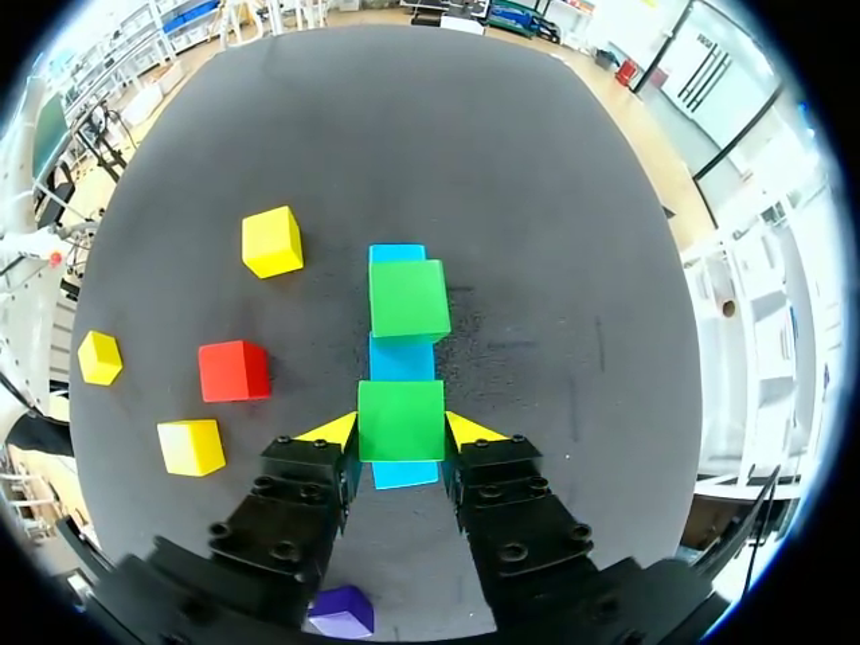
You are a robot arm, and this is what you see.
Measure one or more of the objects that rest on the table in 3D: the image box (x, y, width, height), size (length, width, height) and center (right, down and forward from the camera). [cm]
red cube: [199, 340, 72, 62]; [3.6, 3.0, 3.0]; [-10.4, 2.9, 12.8] cm
yellow cube: [242, 206, 62, 72]; [3.4, 3.4, 2.8]; [-9.1, -4.5, 14.8] cm

